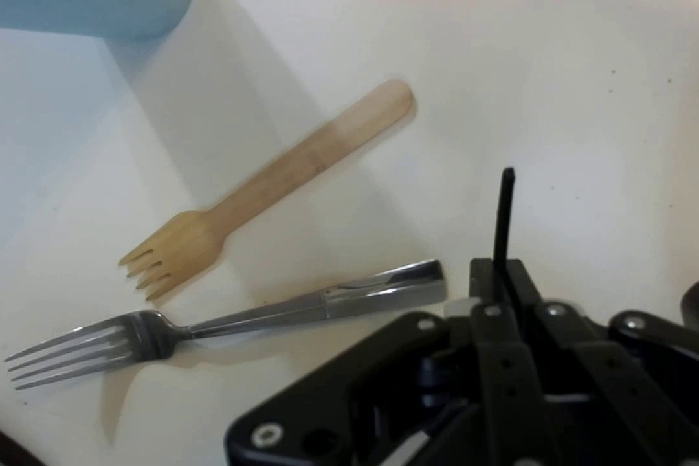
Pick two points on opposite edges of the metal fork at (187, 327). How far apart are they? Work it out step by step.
Real span: about 21.6 cm
Edges: (10, 366), (442, 273)
Apparent span = sqrt((442 - 10)^2 + (366 - 273)^2) = 442 px
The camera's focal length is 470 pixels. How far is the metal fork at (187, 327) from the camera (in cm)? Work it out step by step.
Depth = focal length * real span / apparent span = 470 * 21.6 / 442 = 23.0 cm
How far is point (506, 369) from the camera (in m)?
0.096
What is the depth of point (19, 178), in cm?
22.0
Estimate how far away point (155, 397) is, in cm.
23.2
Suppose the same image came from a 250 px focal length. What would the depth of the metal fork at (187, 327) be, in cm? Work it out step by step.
Depth = focal length * real span / apparent span = 250 * 21.6 / 442 = 12.2 cm
